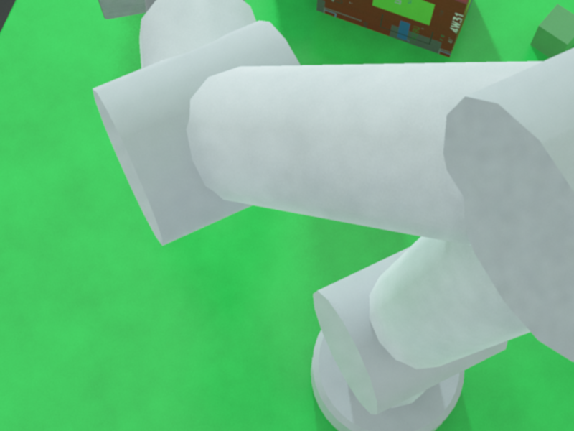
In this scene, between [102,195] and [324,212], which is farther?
[102,195]

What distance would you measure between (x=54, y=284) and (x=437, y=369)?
1.045 ft

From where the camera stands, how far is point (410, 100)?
32.6 centimetres

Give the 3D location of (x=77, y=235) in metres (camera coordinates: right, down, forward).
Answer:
(-0.162, 0.016, 0.755)

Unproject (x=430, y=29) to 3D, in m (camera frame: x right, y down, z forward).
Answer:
(0.117, -0.152, 0.799)

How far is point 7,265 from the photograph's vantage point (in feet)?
2.44

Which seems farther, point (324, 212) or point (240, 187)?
point (240, 187)

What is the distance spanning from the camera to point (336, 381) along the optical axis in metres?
0.68

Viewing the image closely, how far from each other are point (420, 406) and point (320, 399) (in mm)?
70

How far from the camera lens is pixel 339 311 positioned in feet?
1.82

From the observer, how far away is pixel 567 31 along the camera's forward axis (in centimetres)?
80.4

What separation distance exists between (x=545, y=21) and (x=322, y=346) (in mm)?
336

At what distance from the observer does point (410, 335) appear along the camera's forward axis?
1.603 ft

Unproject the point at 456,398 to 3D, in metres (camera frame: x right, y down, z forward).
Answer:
(0.118, 0.127, 0.679)

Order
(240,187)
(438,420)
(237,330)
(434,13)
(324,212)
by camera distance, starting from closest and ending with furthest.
(324,212) < (240,187) < (438,420) < (237,330) < (434,13)

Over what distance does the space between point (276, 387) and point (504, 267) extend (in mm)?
435

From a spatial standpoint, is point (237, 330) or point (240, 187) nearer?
point (240, 187)

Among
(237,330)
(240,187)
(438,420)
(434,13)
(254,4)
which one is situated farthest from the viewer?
(254,4)

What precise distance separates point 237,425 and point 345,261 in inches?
5.87

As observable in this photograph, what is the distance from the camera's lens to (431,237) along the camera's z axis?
1.125 ft

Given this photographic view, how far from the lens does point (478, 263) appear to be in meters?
0.35

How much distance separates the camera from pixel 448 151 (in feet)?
0.98

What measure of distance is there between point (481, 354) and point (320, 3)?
37.3 cm
